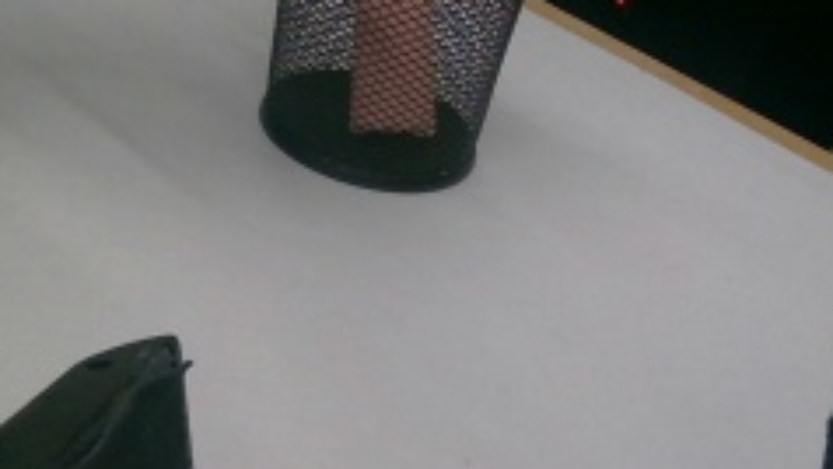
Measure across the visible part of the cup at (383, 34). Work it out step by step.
Actual size: about 7.6 cm
Endpoints: (278, 20), (507, 52)
Size in the image = sqrt((507 - 278)^2 + (52 - 20)^2) = 231 px
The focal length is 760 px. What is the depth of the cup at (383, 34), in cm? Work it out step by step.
Distance = focal length * actual size / size in the image = 760 * 7.6 / 231 = 25.0 cm
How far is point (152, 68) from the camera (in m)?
0.29
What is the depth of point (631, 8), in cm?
196.6
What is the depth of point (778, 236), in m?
0.33
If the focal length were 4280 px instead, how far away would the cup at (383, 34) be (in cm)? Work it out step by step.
Distance = focal length * actual size / size in the image = 4280 * 7.6 / 231 = 140.8 cm
